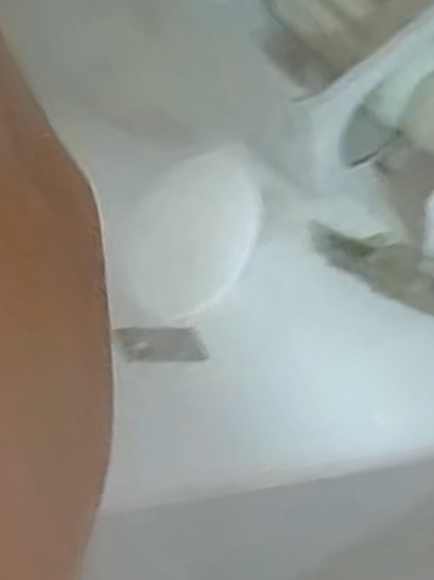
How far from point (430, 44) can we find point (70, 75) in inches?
8.18

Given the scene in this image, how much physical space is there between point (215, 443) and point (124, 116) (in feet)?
0.633

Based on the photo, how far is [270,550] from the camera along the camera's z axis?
1.945m

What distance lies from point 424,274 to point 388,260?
22 millimetres

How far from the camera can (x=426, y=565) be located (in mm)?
1937

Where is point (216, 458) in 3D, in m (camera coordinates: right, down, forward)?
(-0.001, 0.080, 0.460)

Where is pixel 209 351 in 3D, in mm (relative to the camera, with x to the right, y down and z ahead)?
(-4, 30, 474)

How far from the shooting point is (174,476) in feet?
1.481

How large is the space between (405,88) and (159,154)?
12.2 cm

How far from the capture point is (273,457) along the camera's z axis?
0.465 meters

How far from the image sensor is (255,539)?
6.359 feet

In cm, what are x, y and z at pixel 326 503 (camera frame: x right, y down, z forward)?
(22.4, 43.8, 195.9)

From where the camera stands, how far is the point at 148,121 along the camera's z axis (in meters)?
0.549

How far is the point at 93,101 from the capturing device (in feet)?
1.870

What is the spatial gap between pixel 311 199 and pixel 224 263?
5.7 cm

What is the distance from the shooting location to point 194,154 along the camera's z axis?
0.488 metres

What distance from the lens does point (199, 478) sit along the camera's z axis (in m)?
0.455

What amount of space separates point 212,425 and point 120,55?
0.785 feet
